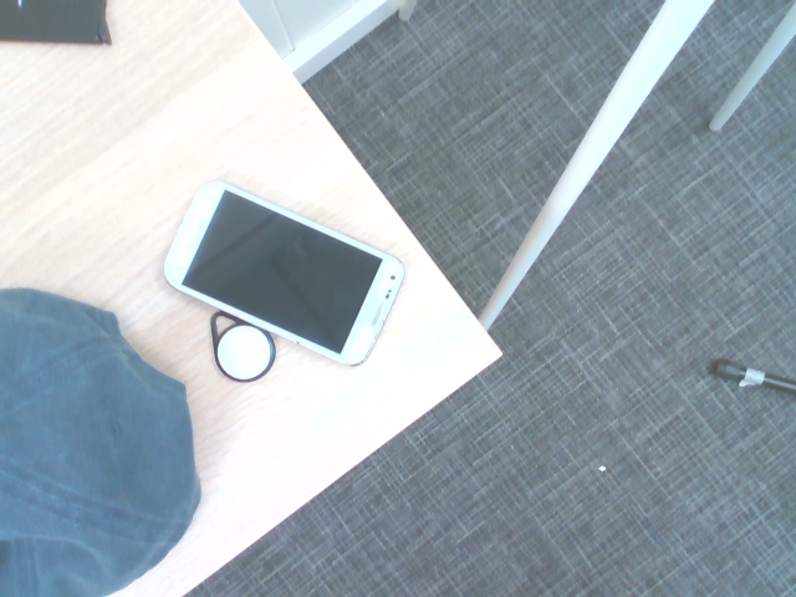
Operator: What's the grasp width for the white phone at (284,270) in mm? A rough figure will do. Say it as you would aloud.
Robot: Sixty-seven millimetres.
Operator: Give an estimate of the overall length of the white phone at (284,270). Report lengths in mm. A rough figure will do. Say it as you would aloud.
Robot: One hundred twenty-seven millimetres.
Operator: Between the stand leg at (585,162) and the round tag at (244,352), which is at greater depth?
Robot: The stand leg.
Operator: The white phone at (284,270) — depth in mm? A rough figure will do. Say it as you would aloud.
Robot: Four hundred thirty-one millimetres.
